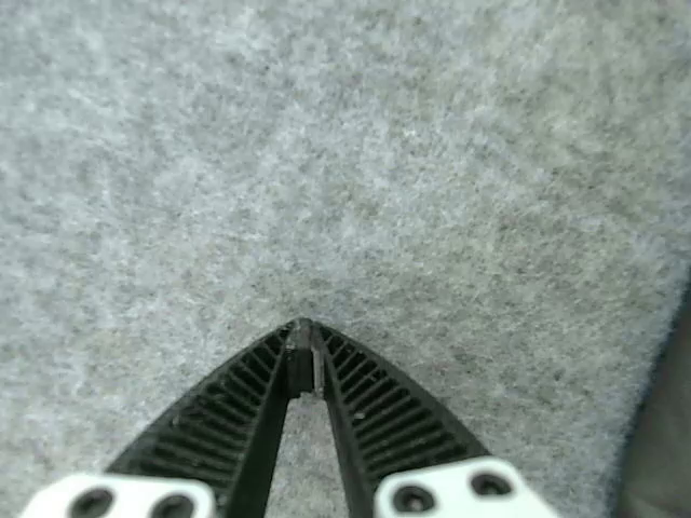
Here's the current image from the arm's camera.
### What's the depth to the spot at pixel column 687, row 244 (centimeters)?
11.8cm

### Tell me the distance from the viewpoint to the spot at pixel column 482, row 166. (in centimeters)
11.3cm

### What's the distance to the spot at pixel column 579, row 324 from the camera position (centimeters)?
12.1cm

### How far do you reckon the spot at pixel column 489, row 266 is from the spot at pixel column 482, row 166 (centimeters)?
2.4cm

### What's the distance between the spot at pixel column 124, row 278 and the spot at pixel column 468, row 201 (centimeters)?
8.3cm

